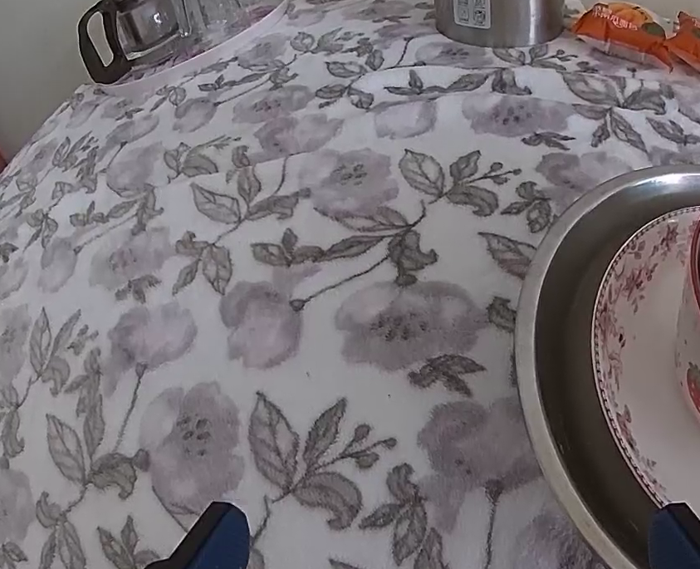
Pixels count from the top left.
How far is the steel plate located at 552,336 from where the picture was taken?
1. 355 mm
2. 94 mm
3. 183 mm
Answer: 3
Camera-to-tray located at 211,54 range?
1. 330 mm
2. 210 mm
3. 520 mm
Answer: 3
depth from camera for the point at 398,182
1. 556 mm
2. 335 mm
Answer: 2
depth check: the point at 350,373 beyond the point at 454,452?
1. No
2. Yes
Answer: 2
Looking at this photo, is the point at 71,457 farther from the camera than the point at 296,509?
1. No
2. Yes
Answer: 2
